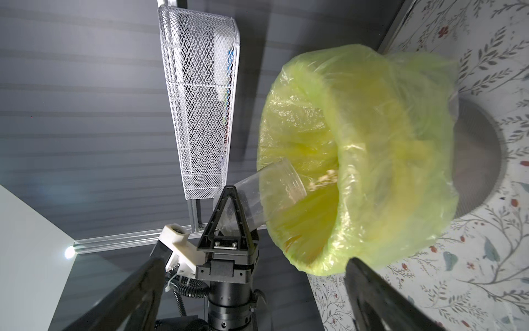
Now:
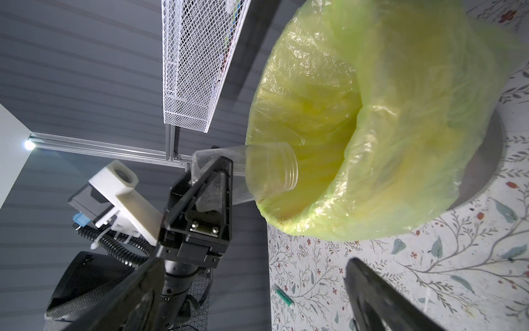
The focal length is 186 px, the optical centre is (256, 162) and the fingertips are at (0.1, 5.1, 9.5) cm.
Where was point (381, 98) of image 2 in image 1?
[348, 139]
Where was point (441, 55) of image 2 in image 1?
[380, 96]
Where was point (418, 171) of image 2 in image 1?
[408, 183]
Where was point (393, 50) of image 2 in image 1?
[344, 103]
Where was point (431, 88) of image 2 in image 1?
[384, 119]
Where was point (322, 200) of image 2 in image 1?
[335, 234]
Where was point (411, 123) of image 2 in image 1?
[380, 149]
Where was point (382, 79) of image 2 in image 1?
[343, 125]
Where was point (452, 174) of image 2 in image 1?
[441, 177]
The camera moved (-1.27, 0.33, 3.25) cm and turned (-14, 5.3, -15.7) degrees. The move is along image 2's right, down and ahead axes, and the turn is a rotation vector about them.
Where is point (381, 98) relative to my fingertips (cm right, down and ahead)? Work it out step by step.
Match in image 1: (348, 139)
Lens distortion: small
With the camera's turn undone = (348, 139) rotated by (14, -5.3, 15.7) degrees = (340, 117)
Disparity in x = 340 − 381 = -41 px
Pixels from centre = 340 − 256 = 84 px
Depth = (focal length × move right − pixels from centre × move ahead) / disparity = (186 × (-1.27) − 84 × 3.25) / (-41) = (-236.22 − 273) / (-41) = -509.22 / (-41) = 12.4 cm
Right of the camera ≈ 8.4 cm
Down from the camera ≈ -4.0 cm
Offset = (right, down, depth) − fingertips = (8.4, -4.0, 12.4) − (0.1, 5.1, 9.5) = (8.3, -9.1, 2.9) cm
Is that point where the fingertips would close? no
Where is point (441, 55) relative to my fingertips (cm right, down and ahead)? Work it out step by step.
Match in image 1: (380, 96)
Lens distortion: small
With the camera's turn undone = (380, 96) rotated by (14, -5.3, 15.7) degrees = (387, 83)
Disparity in x = 387 − 441 = -54 px
Pixels from centre = 387 − 256 = 131 px
Depth = (focal length × move right − pixels from centre × move ahead) / disparity = (186 × (-1.27) − 131 × 3.25) / (-54) = (-236.22 − 425.75) / (-54) = -661.97 / (-54) = 12.3 cm
Right of the camera ≈ 12.3 cm
Down from the camera ≈ -6.6 cm
Offset = (right, down, depth) − fingertips = (12.3, -6.6, 12.3) − (0.1, 5.1, 9.5) = (12.2, -11.7, 2.8) cm
Is that point where the fingertips would close? no
